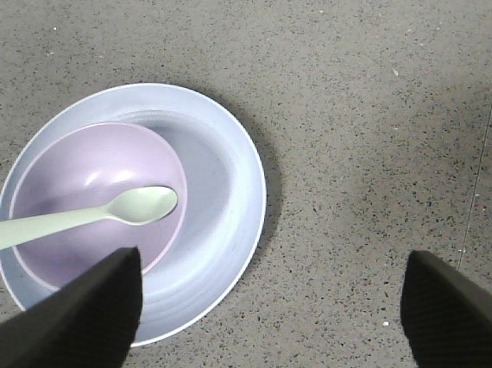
| fingertip advance needed to reach the mint-green spoon at [141, 206] | 228 mm |
| the plate at [208, 258] vs the bowl at [102, 160] nearest fingers | The plate |
| the mint-green spoon at [141, 206] horizontal offset from tool tip | Left by 113 mm |
